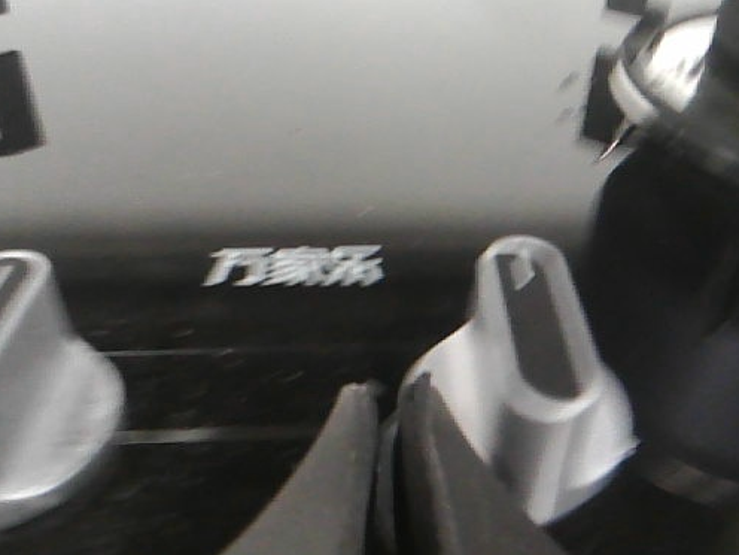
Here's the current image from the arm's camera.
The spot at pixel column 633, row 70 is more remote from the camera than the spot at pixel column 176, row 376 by 0.109 m.
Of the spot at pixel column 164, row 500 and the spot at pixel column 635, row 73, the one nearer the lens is the spot at pixel column 164, row 500.
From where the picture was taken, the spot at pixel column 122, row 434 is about 0.166 m away.
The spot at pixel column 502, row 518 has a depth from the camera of 0.070 m.
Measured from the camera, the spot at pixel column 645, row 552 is 0.144 m away.
